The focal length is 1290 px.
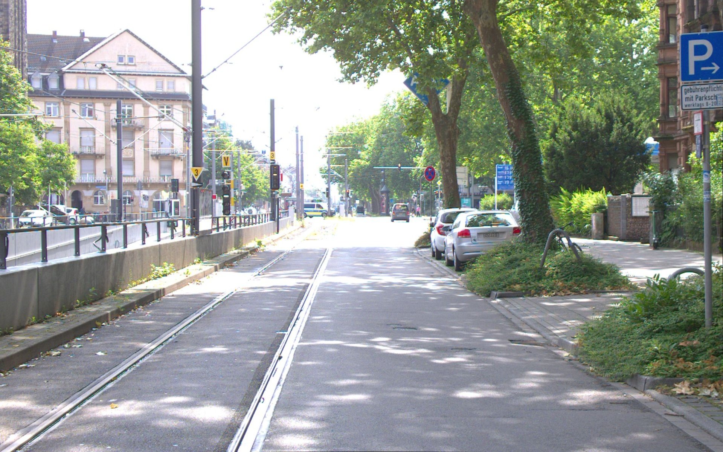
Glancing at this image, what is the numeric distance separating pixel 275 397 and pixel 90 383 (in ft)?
5.52

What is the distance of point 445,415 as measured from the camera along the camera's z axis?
9.65m

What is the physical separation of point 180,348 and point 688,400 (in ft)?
19.5

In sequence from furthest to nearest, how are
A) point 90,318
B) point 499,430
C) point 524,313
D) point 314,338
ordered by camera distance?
point 524,313 → point 90,318 → point 314,338 → point 499,430

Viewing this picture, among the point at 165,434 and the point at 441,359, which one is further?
the point at 441,359

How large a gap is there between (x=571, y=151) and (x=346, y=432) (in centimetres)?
5205

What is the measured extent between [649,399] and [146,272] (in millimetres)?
13376

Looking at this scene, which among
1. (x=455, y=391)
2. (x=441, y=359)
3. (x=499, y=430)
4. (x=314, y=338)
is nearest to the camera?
(x=499, y=430)

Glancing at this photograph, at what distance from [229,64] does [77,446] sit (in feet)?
83.7

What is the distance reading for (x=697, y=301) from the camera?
11794 millimetres

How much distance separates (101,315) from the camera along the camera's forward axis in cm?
1661

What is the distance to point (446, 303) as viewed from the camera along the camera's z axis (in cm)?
2072

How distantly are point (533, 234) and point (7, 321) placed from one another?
18717 mm

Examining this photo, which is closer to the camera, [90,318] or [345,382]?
[345,382]

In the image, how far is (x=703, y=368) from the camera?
419 inches

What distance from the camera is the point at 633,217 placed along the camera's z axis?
48433mm

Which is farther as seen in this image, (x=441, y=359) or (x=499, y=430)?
(x=441, y=359)

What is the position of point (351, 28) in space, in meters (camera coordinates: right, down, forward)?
(-0.28, -7.44, 50.13)

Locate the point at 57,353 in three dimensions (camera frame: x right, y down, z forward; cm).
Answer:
(-309, 135, 1322)

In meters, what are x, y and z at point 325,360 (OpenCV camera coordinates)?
(-0.33, 1.39, 12.94)

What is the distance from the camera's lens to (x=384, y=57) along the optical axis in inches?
2040

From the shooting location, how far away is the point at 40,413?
9637 millimetres

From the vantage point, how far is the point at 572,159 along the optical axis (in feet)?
197
